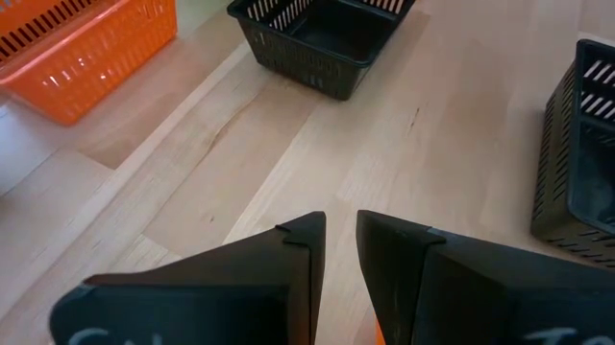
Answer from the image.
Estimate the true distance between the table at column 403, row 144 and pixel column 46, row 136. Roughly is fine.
27 cm.
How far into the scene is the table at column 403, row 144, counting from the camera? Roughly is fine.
25 cm.
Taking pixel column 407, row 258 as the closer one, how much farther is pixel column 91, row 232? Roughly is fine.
13 cm.
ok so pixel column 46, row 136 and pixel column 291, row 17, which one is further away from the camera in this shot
Pixel column 291, row 17.
